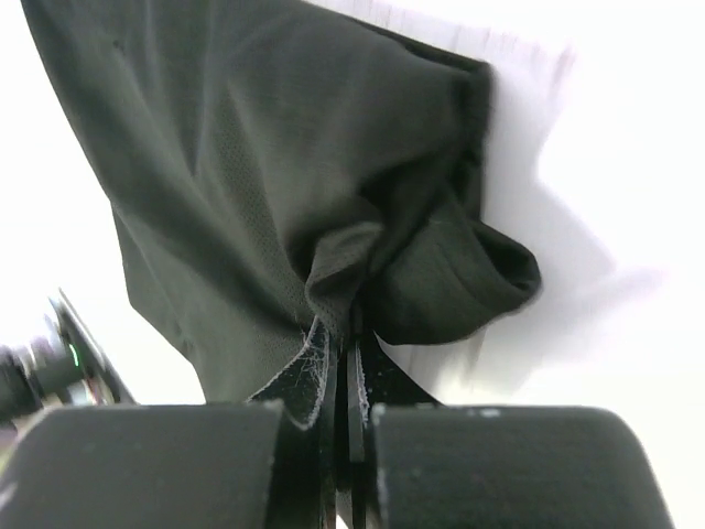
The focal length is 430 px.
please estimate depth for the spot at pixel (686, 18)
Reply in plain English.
The camera is 0.075 m from the spot at pixel (686, 18).
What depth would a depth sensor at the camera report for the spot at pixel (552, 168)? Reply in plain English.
Roughly 0.099 m.
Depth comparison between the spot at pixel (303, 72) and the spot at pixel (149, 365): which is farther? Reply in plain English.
The spot at pixel (149, 365).
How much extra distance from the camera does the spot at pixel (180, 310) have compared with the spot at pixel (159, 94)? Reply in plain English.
The spot at pixel (180, 310) is farther by 0.049 m.
